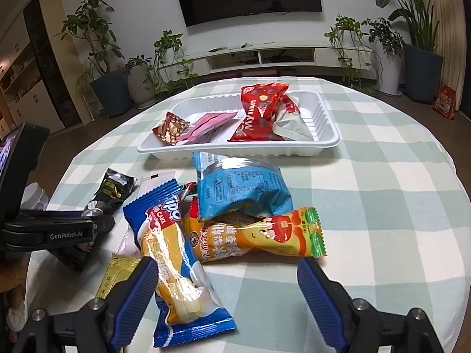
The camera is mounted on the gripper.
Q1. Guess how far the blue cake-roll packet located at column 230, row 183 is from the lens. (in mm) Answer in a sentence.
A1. The blue cake-roll packet located at column 230, row 183 appears at a camera distance of 186 mm.

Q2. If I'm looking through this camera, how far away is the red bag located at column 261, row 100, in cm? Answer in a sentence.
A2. From where the picture was taken, the red bag located at column 261, row 100 is about 29.0 cm away.

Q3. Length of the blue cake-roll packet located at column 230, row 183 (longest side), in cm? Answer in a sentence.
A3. At its longest, the blue cake-roll packet located at column 230, row 183 measures roughly 7.7 cm.

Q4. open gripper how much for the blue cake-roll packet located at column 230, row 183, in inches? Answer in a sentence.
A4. The blue cake-roll packet located at column 230, row 183 is approximately 2.0 in in width.

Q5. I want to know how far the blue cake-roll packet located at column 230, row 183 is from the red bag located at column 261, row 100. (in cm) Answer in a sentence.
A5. A string stretched from the blue cake-roll packet located at column 230, row 183 to the red bag located at column 261, row 100 would measure 17.1 cm.

